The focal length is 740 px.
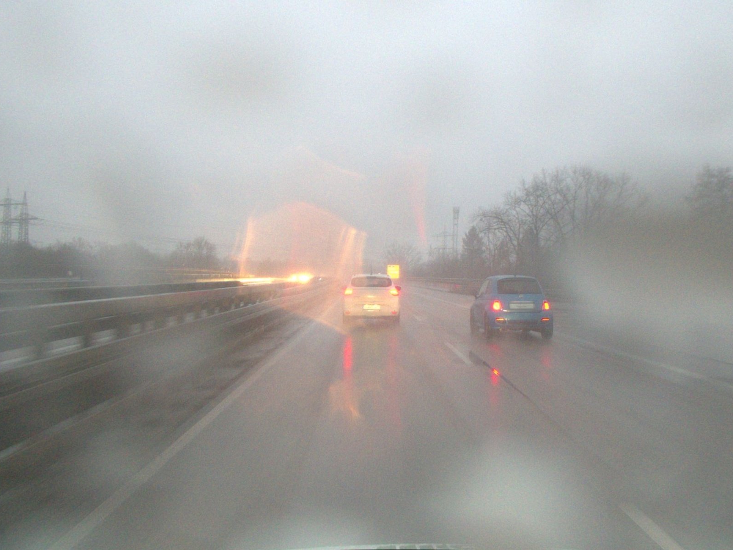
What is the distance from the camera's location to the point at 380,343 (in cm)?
2096

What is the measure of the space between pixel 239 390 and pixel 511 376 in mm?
8273

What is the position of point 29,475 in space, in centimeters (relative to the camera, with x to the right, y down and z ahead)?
(-252, 144, 566)

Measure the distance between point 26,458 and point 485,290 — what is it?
475 inches

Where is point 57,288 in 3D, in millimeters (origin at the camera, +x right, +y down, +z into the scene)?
(-4008, 164, 9787)

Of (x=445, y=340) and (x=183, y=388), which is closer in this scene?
(x=183, y=388)

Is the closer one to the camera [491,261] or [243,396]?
[243,396]

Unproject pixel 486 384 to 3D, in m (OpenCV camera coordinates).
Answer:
(2.70, 2.35, 16.56)

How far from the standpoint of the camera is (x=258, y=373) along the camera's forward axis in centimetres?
1130

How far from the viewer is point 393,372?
20.8 meters

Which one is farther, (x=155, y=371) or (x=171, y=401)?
(x=155, y=371)

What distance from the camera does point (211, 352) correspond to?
1320 centimetres

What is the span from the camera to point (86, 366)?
24.5 ft

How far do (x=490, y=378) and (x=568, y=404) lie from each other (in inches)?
70.0

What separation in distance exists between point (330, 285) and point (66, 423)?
547 inches

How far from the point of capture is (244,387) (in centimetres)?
988

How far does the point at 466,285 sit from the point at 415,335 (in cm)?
445

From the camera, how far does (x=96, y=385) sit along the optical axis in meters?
8.73

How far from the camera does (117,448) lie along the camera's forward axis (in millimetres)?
6551

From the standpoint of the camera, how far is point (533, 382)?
53.9 ft

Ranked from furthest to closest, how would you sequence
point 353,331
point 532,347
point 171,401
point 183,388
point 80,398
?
point 353,331
point 532,347
point 183,388
point 171,401
point 80,398

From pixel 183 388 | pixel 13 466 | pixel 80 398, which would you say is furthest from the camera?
pixel 183 388

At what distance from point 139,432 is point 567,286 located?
1158 centimetres
